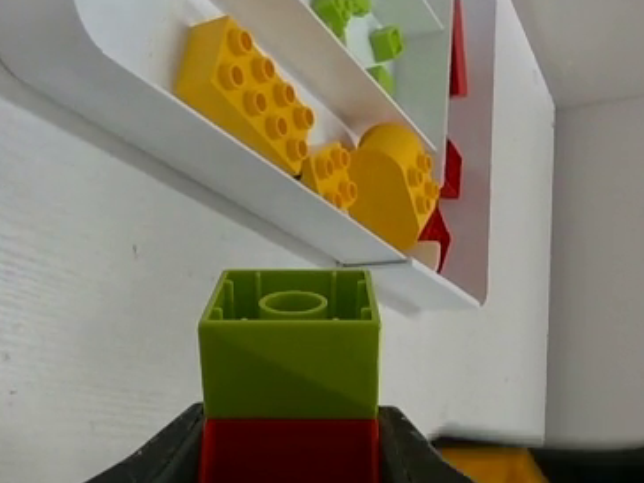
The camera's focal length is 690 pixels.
(1) Could you tell me the width of the tiny green lego at 287,335?
1) 2.0 cm
2) 8.1 cm
3) 3.1 cm
4) 5.0 cm
Solution: 3
(2) Camera-wise, the yellow brick at 232,85 or the tiny green lego at 287,335, which is closer?
1) the yellow brick
2) the tiny green lego
Solution: 2
